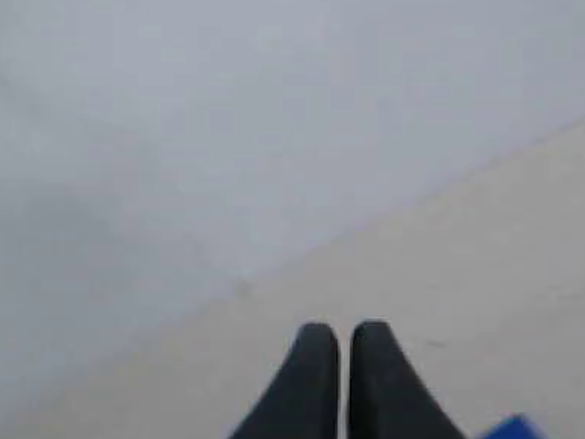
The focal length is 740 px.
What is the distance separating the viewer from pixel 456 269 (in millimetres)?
563

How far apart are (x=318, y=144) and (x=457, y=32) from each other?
15.8cm

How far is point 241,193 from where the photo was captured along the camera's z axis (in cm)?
69.9

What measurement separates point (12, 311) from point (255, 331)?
248mm

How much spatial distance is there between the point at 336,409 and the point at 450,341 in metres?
0.416

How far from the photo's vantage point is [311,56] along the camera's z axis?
634 mm

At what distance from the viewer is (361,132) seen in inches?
26.36

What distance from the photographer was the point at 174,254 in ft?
2.369

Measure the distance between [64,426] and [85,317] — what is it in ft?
0.333

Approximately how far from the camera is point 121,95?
649mm

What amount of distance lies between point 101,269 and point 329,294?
0.749 ft

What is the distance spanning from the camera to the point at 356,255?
669mm

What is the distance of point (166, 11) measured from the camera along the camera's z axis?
616mm

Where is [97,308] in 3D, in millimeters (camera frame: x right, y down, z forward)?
(-186, 84, 740)

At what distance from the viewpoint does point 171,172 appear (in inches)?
26.97

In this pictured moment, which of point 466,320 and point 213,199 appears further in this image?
point 213,199

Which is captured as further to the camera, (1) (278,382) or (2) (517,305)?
(2) (517,305)

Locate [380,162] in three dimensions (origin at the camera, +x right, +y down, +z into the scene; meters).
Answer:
(0.082, -0.053, 0.684)

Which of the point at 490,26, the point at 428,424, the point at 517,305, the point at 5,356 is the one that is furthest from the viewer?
the point at 5,356

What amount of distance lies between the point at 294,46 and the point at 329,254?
19.7 centimetres

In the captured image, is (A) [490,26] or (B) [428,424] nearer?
(B) [428,424]

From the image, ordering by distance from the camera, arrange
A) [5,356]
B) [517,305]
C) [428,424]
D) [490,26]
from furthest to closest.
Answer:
[5,356] > [490,26] > [517,305] > [428,424]

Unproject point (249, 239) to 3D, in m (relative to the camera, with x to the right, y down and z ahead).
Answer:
(-0.041, 0.019, 0.720)
